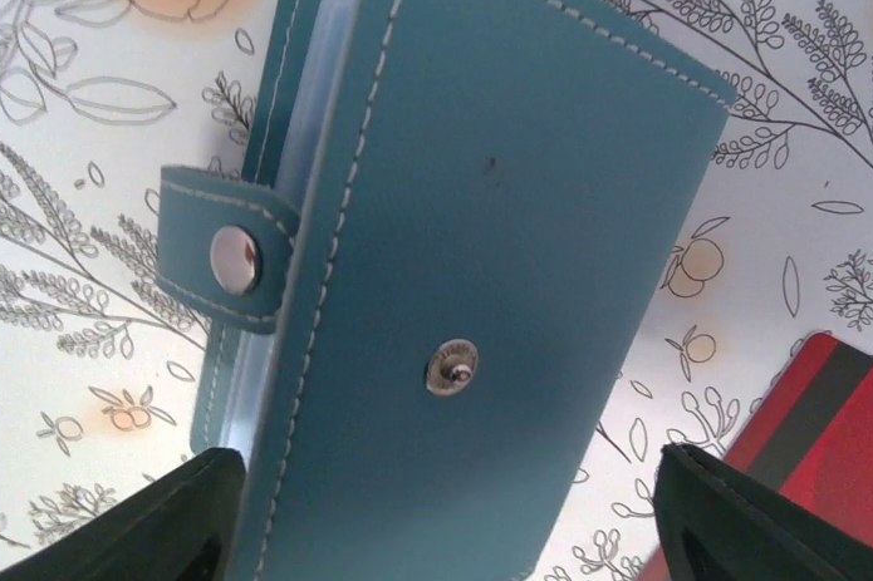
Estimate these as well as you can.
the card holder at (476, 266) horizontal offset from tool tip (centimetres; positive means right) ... 0.2
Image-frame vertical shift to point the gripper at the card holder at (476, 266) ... up
